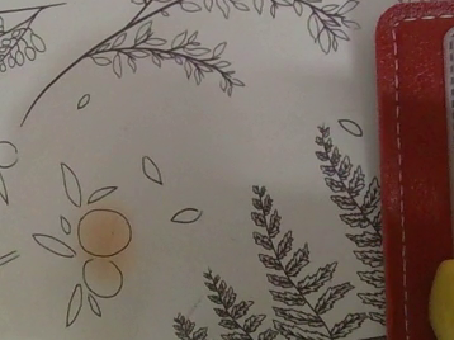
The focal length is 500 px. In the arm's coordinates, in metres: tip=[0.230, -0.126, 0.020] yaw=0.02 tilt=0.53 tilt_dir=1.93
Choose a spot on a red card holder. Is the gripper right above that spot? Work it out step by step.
Red card holder: at (414, 132)
Spot straight below the gripper: (216, 268)
Gap right in the picture ~ 0.040 m
Gap up in the picture ~ 0.028 m
Picture right, in the arm's axes = (cos(yaw), sin(yaw)) = (cos(0.02), sin(0.02)) = (1.000, 0.020)
Picture up, in the arm's axes = (-sin(yaw), cos(yaw)) = (-0.020, 1.000)
Move = gap right * picture right + gap up * picture up = 0.040 * (1.000, 0.020) + 0.028 * (-0.020, 1.000) = (0.039, 0.029) m
Target = tip + move = (0.230, -0.126) + (0.039, 0.029) = (0.269, -0.097) m
Distance to move = sqrt(0.039**2 + 0.029**2) = 0.049 m
Lined up (within 0.02 m)? 0.049 >= 0.02, so no
